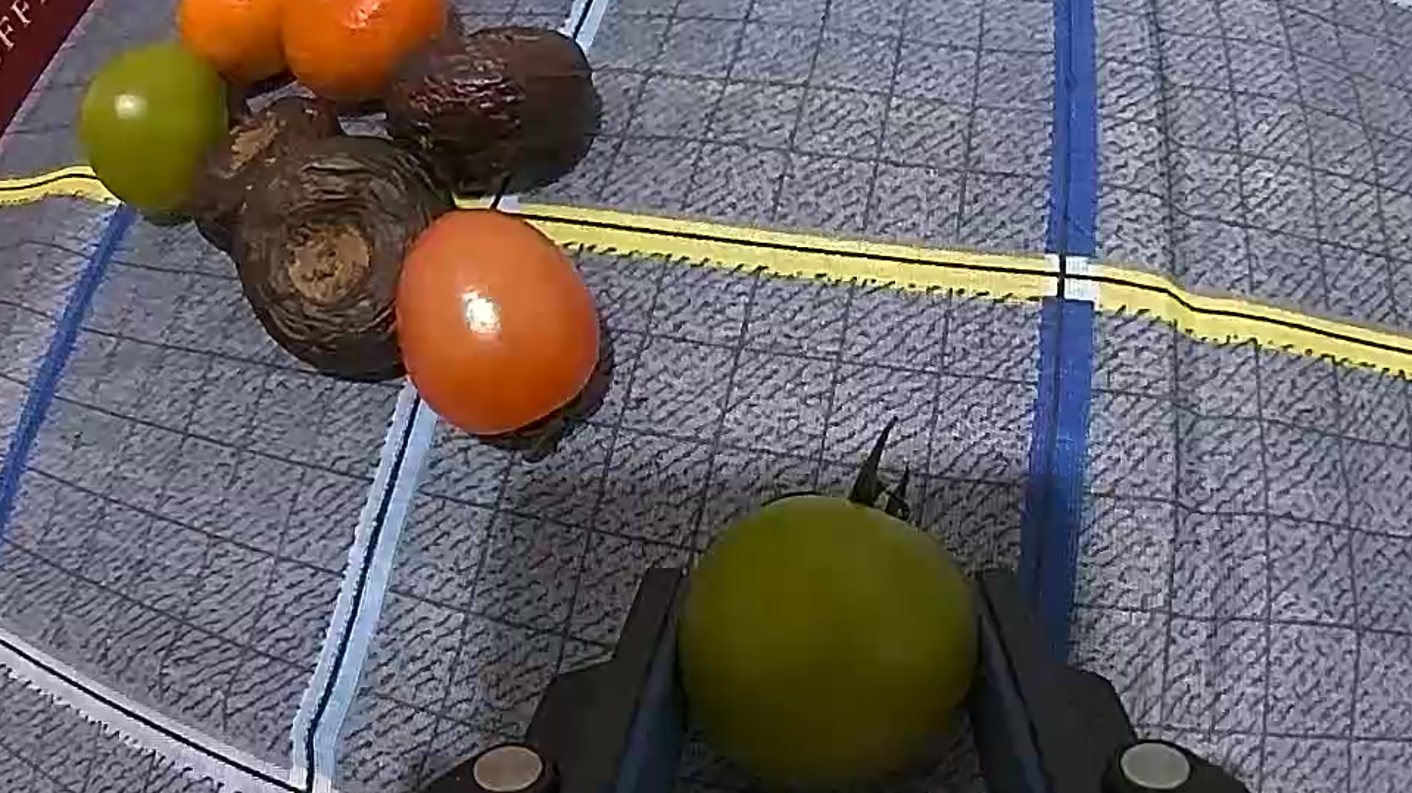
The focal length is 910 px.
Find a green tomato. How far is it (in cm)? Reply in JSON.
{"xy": [829, 642], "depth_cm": 9.5}
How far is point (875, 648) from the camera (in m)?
0.10
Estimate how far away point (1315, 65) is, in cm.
17.4
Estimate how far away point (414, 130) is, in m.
0.14
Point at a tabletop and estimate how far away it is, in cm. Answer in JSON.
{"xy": [1128, 31], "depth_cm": 17.7}
